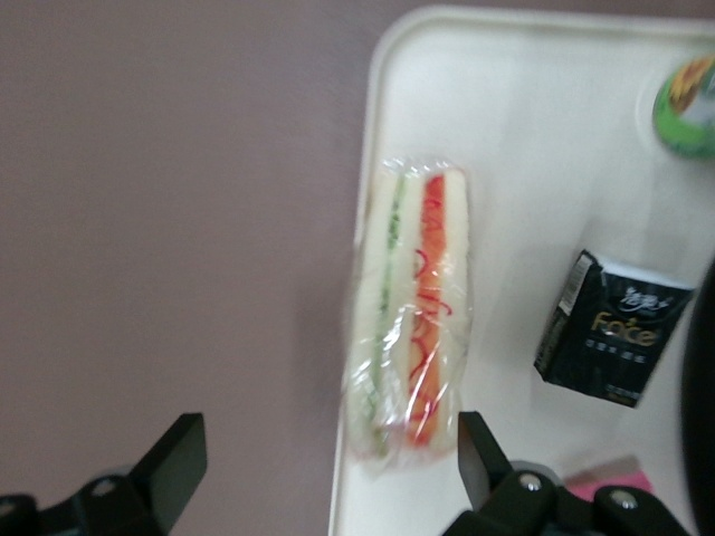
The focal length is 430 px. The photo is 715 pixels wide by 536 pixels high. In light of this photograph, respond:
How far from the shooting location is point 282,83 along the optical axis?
242 mm

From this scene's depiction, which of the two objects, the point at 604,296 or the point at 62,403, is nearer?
the point at 604,296

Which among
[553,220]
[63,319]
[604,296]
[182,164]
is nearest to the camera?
[604,296]

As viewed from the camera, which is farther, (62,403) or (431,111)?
(62,403)

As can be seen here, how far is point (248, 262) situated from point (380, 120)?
0.117 metres

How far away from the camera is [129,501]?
3.57 inches

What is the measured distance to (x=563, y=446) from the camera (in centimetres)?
26.7

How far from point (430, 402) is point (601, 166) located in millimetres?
157

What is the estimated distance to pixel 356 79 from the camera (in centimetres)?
23.7

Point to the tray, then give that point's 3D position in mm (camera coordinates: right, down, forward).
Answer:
(525, 168), at (89, -55, 233)

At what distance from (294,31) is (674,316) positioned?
248 mm

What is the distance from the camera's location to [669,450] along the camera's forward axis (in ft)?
0.851

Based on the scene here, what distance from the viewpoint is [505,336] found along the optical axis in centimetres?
25.5

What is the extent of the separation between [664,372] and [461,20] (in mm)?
228

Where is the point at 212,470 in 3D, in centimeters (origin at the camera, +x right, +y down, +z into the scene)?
(-10.7, 14.5, 30.7)

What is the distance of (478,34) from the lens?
0.726 feet

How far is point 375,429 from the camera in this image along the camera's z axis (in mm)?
244

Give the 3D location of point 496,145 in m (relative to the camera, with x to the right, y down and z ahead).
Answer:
(0.073, -0.067, 0.232)
